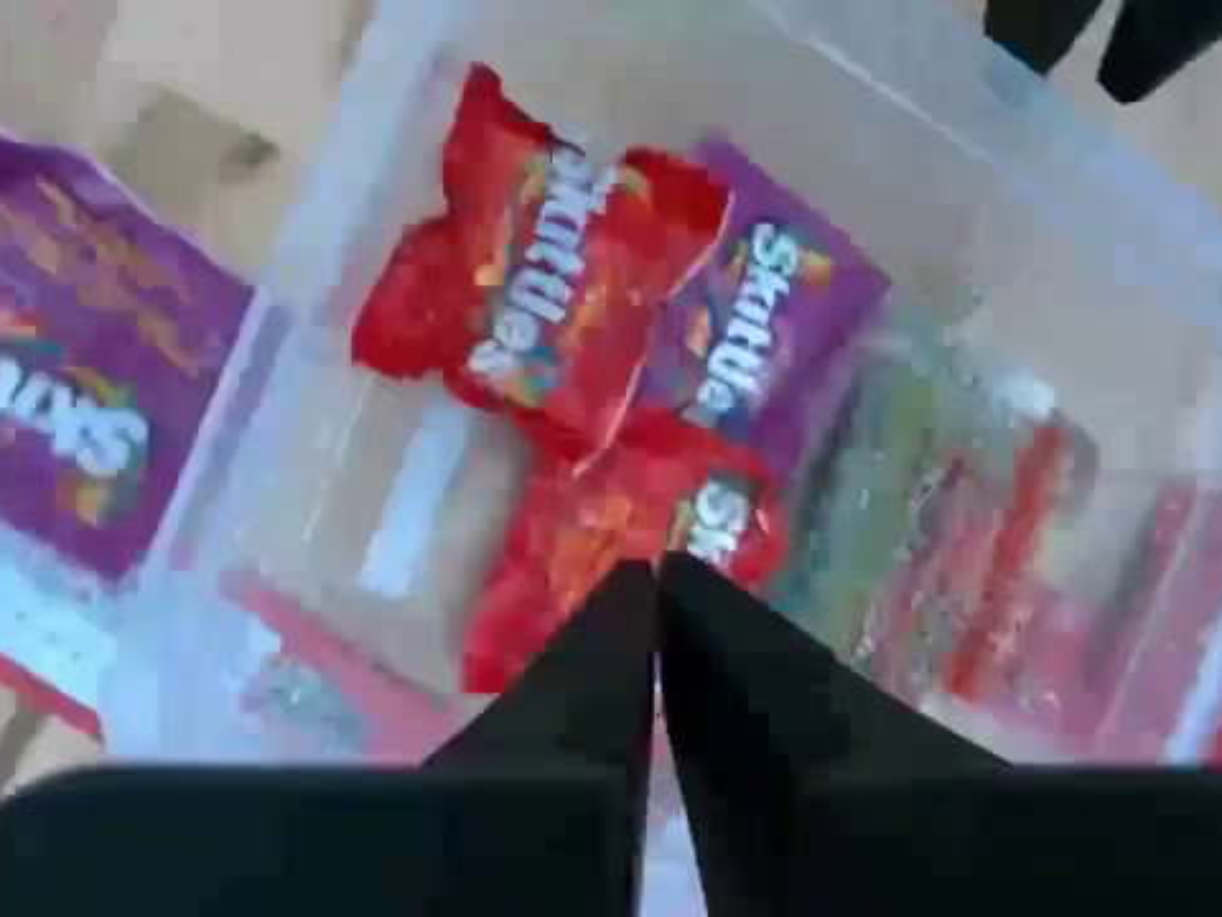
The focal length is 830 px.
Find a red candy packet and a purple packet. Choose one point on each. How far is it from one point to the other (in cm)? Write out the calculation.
Red candy packet: at (525, 284), depth ≈ 18.6 cm
Purple packet: at (11, 319), depth ≈ 16.8 cm
Offset across the image ≈ 10.5 cm
Depth offset = 18.6 - 16.8 = 1.8 cm
Total distance = √(offset across the image² + depth offset²) = √(10.5² + 1.8²) = 10.7 cm
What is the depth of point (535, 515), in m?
0.201
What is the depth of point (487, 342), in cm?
18.6
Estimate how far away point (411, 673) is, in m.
0.198
